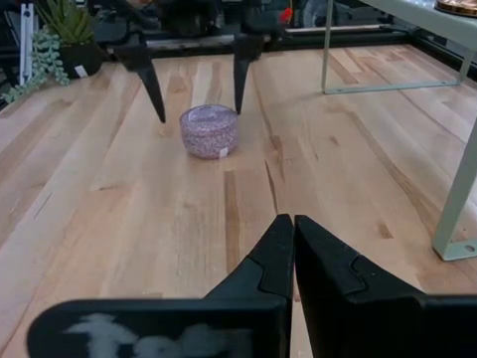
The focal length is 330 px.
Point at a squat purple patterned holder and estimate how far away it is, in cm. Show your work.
Location: (208, 120)
Opposite edges: (181, 131), (236, 131)
Size in pixels = 236 - 181 = 55 px
Actual size ≈ 5.6 cm
Distance = focal length · actual size / size in pixels = 330 · 5.6 / 55 = 33.6 cm
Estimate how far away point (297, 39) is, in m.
0.673
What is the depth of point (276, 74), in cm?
56.0
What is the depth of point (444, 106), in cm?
44.0
